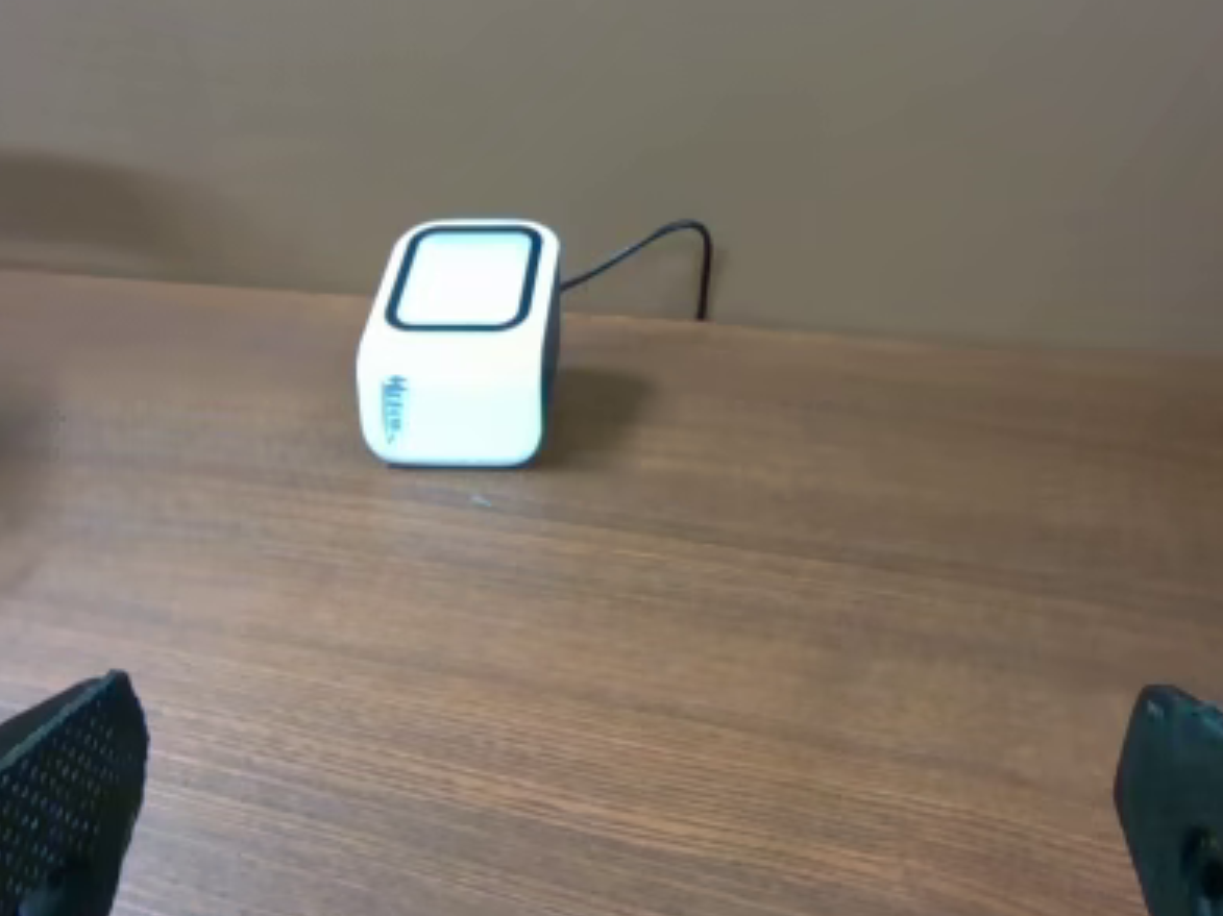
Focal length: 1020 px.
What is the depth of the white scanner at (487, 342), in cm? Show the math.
Real span ≈ 9.4 cm
Edges: (361, 342), (558, 342)
Span in pixels = 558 - 361 = 197 px
Distance from the camera = focal length * real span / span in pixels = 1020 * 9.4 / 197 = 48.7 cm
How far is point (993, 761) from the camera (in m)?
0.325
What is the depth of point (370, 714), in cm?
34.9
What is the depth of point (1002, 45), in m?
0.541
